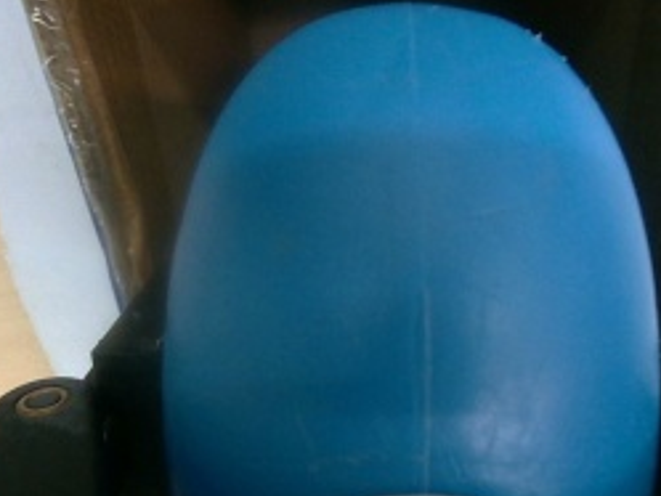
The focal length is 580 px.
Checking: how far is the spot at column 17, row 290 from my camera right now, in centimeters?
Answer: The depth is 29.5 cm.
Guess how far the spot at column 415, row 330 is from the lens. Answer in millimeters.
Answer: That's 63 mm.
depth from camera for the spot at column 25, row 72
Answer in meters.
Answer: Close to 0.239 m.
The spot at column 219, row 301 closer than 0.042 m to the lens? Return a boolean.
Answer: False
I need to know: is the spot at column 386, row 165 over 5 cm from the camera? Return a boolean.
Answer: True
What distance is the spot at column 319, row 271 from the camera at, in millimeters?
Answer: Maybe 66 mm.
